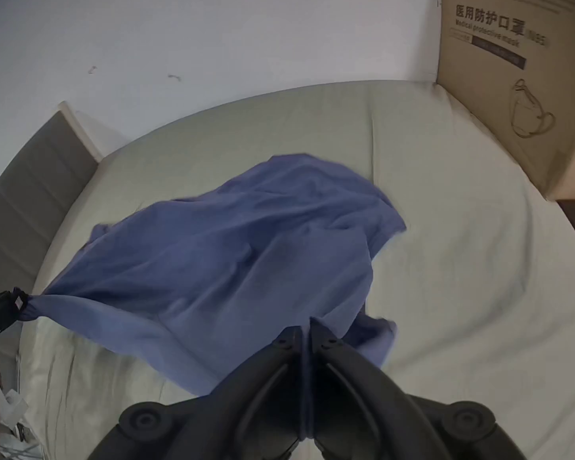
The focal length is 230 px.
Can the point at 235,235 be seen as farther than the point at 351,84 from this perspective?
No

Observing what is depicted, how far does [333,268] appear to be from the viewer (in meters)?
0.240

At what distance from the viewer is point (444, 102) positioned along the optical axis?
46.2cm

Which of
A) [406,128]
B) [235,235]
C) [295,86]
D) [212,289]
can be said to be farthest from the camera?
[295,86]

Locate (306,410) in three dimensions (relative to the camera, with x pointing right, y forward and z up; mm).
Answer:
(7, 78, -80)

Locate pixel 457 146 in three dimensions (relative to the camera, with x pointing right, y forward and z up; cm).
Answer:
(33.7, 34.7, 17.2)

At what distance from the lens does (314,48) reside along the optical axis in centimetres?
56.2

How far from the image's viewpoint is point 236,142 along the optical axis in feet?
1.634

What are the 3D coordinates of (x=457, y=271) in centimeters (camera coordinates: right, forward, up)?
(20.7, 21.9, -5.0)

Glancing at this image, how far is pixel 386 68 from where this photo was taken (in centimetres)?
58.6

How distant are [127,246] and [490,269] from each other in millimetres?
530

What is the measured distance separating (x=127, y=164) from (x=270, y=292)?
73.1cm

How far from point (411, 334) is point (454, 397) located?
88mm

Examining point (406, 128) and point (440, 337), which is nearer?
point (440, 337)

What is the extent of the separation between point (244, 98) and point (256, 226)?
0.633 m

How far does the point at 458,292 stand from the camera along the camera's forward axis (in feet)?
0.672

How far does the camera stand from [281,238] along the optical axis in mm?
283

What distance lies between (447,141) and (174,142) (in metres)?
0.717

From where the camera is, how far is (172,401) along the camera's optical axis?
0.663 ft

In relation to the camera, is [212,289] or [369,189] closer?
[212,289]

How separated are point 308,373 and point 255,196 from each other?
275mm

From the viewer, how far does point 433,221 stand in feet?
0.877

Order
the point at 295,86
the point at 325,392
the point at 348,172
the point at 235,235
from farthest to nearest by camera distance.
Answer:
the point at 295,86, the point at 348,172, the point at 235,235, the point at 325,392
